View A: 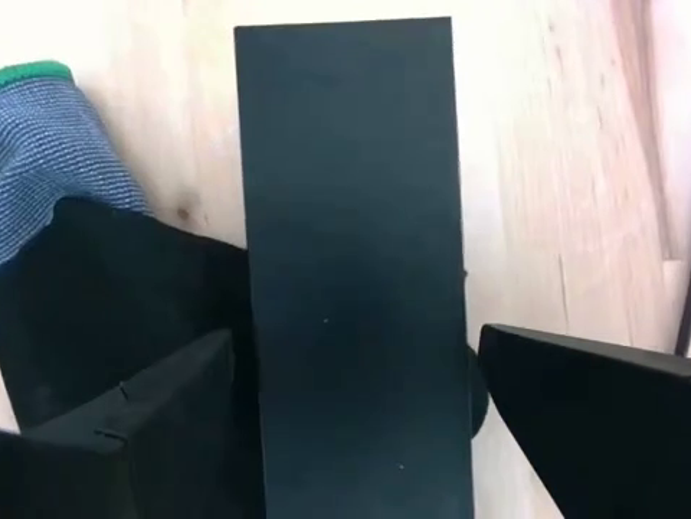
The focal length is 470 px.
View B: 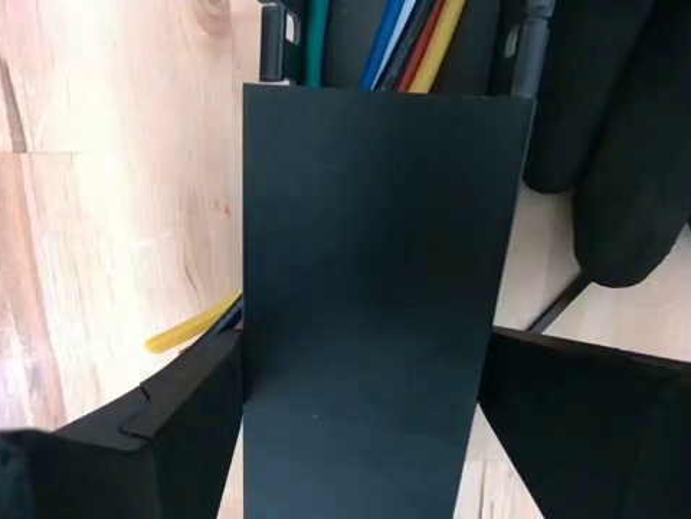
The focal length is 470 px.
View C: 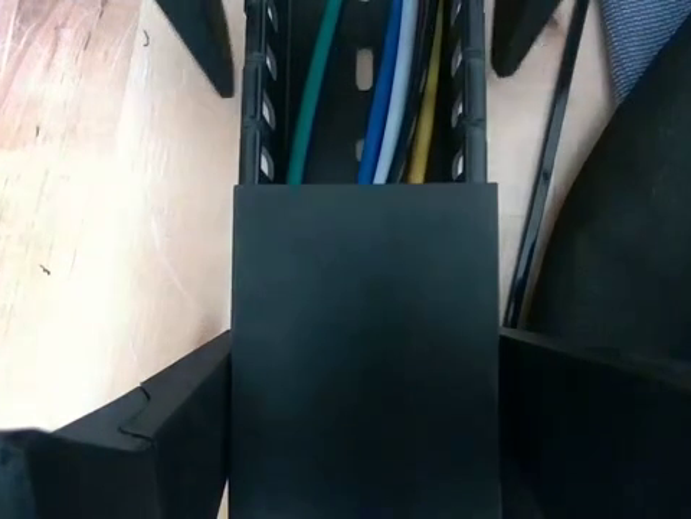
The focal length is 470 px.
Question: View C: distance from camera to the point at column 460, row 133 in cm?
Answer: 10.7 centimeters

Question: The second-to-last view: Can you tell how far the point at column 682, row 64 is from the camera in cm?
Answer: 10.5 centimeters

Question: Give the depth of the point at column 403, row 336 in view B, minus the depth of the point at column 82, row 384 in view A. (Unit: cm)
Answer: -2.9 centimeters

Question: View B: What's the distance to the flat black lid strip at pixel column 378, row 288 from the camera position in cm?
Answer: 8.8 centimeters

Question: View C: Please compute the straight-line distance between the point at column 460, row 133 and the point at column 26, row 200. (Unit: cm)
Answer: 13.3 centimeters

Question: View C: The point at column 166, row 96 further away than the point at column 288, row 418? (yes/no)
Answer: Yes

